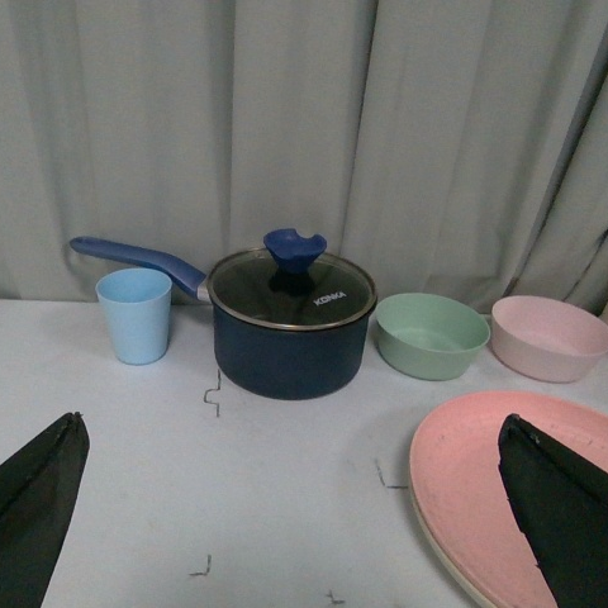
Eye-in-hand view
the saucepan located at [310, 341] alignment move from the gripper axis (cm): 5.9 to the right; 18.1 down
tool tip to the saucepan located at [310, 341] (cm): 35.8
